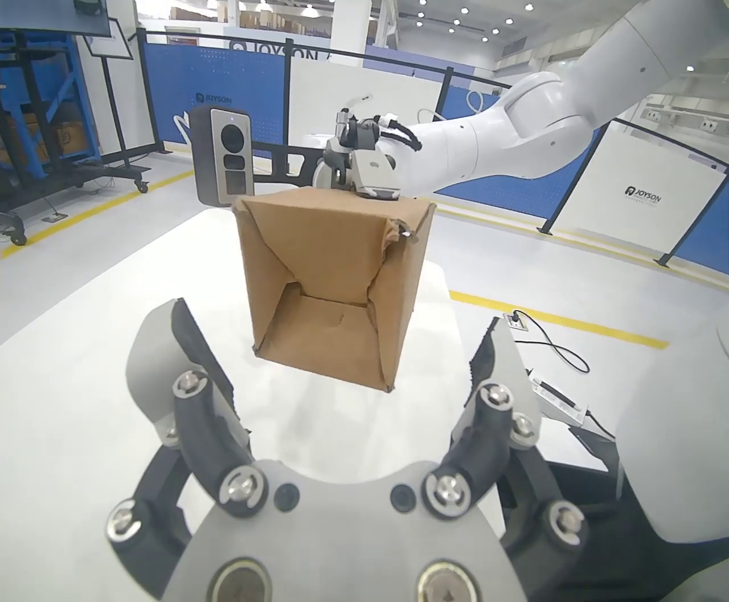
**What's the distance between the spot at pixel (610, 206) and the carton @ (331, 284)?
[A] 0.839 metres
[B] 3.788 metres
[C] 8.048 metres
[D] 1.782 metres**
[B]

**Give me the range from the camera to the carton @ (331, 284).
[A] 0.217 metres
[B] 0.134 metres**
[B]

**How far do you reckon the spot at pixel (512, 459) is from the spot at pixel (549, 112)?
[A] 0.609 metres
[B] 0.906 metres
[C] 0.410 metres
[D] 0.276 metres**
[C]

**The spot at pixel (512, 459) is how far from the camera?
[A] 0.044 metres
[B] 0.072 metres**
[B]

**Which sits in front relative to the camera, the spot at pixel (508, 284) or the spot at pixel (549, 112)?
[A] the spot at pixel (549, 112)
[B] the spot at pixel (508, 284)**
[A]

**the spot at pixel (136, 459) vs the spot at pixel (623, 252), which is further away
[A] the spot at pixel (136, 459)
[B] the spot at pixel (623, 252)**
[B]

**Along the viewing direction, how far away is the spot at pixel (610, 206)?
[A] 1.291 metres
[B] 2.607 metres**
[B]

